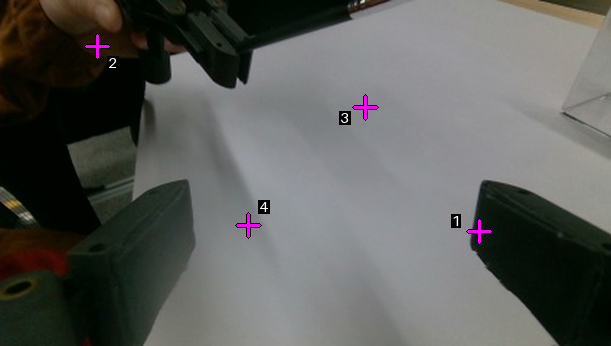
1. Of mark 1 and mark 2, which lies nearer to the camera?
Mark 1 is nearer.
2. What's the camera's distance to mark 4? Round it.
Maybe 0.21 metres.
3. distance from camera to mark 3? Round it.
I'd estimate 0.29 metres.
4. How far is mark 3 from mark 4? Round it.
The distance is about 0.16 metres.
